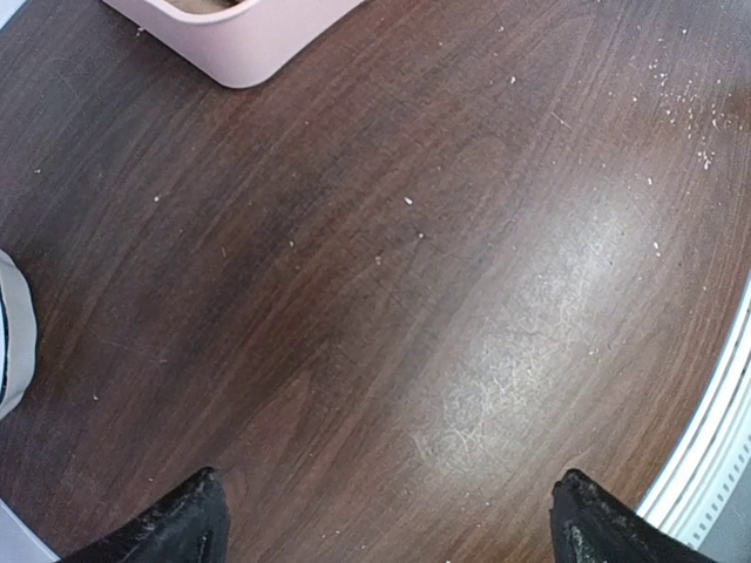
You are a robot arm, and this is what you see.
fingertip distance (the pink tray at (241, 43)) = 8 in
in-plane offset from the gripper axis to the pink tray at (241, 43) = 3 in left, then 5 in up
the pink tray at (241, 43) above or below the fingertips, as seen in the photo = above
